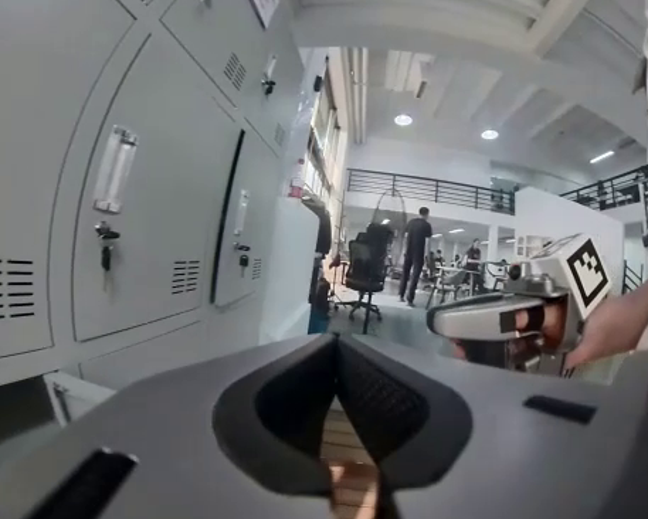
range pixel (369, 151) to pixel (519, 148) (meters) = 4.18
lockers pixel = (143, 209)
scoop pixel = Not in view
